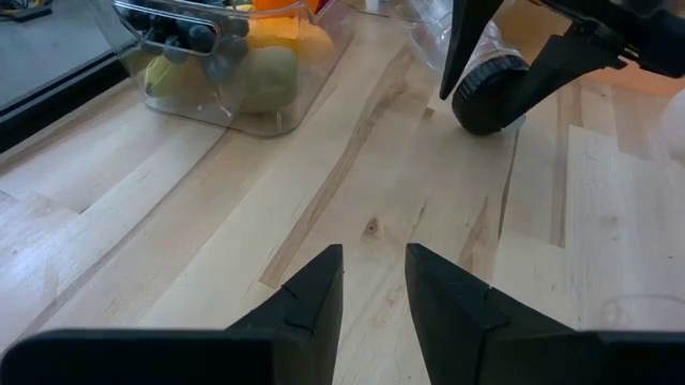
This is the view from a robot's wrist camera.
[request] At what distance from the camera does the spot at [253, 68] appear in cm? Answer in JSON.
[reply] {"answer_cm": 26.0}
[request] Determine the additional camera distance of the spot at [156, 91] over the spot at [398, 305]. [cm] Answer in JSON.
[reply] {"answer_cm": 7.9}
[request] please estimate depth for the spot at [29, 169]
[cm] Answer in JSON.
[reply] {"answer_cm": 25.1}
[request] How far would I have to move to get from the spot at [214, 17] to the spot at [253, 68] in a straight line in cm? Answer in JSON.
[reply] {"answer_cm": 5.2}
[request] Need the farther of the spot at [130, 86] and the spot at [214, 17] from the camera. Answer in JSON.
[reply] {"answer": "spot at [130, 86]"}
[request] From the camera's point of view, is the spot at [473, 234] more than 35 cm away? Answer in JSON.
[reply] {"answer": false}
